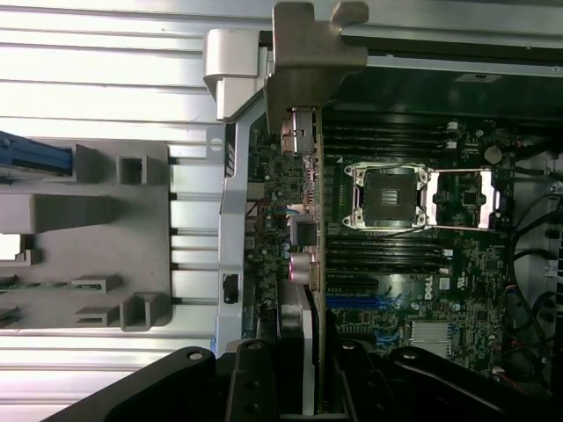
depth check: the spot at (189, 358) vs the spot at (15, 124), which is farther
the spot at (15, 124)

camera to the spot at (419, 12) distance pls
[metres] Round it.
0.39 m

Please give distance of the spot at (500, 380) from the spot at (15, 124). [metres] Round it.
0.62 m

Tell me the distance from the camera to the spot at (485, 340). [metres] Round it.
0.39 m

